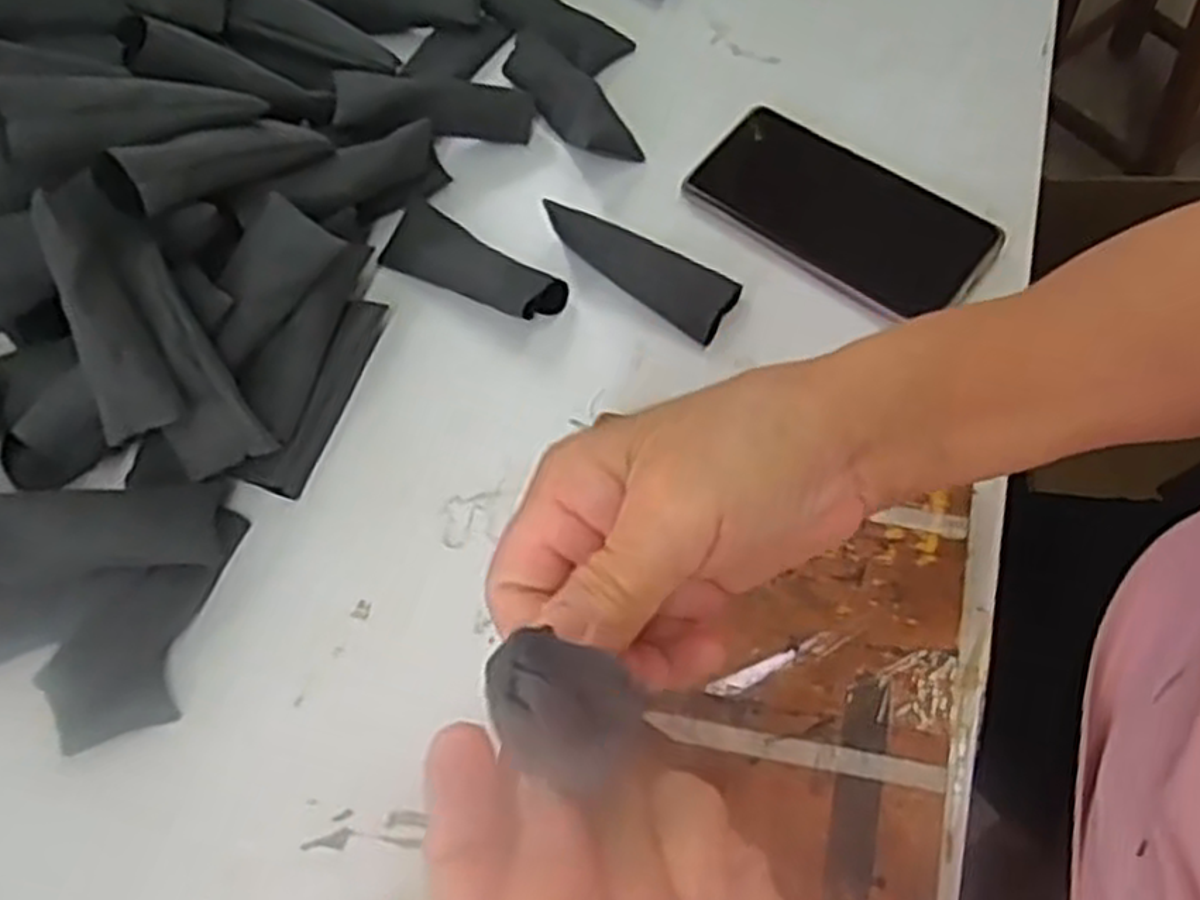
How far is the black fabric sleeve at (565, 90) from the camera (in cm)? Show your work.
Opposite edges: (522, 33), (636, 163)
Physical size parallel to the image plane ≈ 9.8 cm
Apparent size = sqrt((636 - 522)^2 + (163 - 33)^2) = 173 px
Focal length ≈ 990 px
Distance from the camera = focal length * physical size / apparent size = 990 * 9.8 / 173 = 56.1 cm
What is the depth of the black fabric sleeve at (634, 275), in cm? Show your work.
Opposite edges: (544, 206), (734, 307)
Physical size parallel to the image plane ≈ 11.0 cm
Apparent size = sqrt((734 - 544)^2 + (307 - 206)^2) = 215 px
Distance from the camera = focal length * physical size / apparent size = 990 * 11.0 / 215 = 50.7 cm
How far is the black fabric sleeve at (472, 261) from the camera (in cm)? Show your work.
Opposite edges: (395, 227), (557, 314)
Physical size parallel to the image plane ≈ 9.6 cm
Apparent size = sqrt((557 - 395)^2 + (314 - 227)^2) = 184 px
Distance from the camera = focal length * physical size / apparent size = 990 * 9.6 / 184 = 51.7 cm
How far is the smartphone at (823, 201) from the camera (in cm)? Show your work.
Opposite edges: (709, 152), (970, 284)
Physical size parallel to the image plane ≈ 15.5 cm
Apparent size = sqrt((970 - 709)^2 + (284 - 152)^2) = 292 px
Distance from the camera = focal length * physical size / apparent size = 990 * 15.5 / 292 = 52.6 cm
